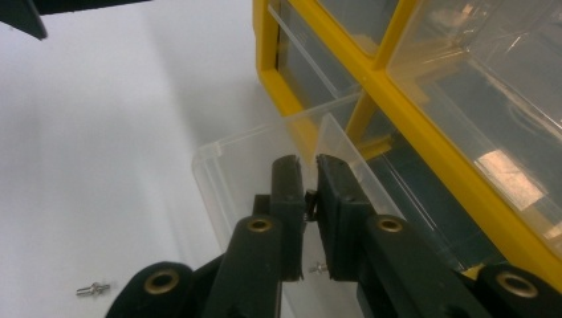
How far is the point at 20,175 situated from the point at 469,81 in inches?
12.52

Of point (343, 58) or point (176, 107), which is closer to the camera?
point (343, 58)

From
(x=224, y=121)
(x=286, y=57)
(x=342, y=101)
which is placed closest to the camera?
(x=342, y=101)

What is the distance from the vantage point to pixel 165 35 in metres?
0.344

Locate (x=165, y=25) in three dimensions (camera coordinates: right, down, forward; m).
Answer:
(-0.142, -0.164, 0.352)

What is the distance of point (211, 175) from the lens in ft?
0.440

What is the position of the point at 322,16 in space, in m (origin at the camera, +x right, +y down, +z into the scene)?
(0.027, -0.089, 0.180)

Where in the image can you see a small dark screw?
(308,199)

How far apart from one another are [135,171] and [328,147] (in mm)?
170

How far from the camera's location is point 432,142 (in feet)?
0.440

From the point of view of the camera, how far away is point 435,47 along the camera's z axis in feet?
0.413

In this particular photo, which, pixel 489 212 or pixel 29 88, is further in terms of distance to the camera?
pixel 29 88

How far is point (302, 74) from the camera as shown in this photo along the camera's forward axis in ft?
0.804

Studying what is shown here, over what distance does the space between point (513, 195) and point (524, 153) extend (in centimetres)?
1.8

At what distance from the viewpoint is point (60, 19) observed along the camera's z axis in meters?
0.342

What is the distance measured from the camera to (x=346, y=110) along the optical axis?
0.565 feet

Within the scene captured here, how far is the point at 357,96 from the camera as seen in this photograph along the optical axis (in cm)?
16.6

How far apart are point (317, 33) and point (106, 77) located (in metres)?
0.236
